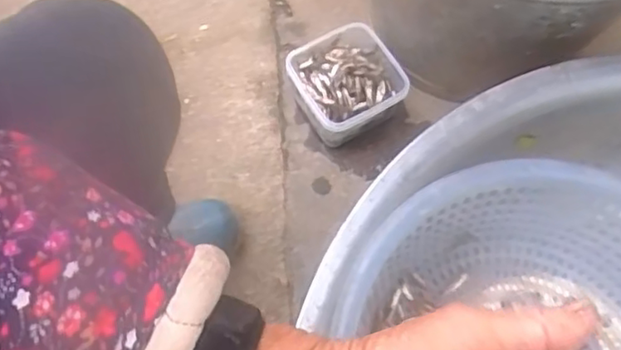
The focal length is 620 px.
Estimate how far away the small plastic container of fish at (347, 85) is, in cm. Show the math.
Opposite edges: (301, 111), (393, 56)
True span ≈ 11.5 cm
Apparent span = √((393 - 301)² + (111 - 56)²) = 107 px
Distance = focal length · true span / apparent span = 620 · 11.5 / 107 = 66.6 cm
